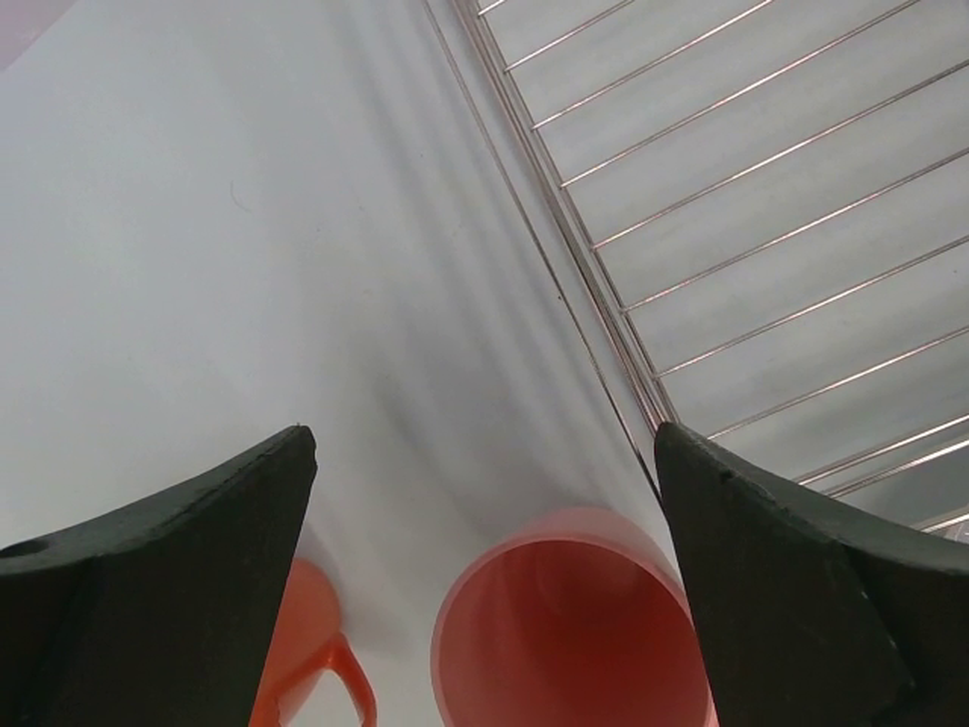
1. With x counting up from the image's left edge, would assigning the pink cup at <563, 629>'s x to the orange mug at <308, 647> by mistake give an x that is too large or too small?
too large
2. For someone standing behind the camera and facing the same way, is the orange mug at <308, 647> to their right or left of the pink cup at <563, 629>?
left
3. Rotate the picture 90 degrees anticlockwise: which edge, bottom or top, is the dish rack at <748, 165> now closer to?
top
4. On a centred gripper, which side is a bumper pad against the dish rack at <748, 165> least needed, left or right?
left
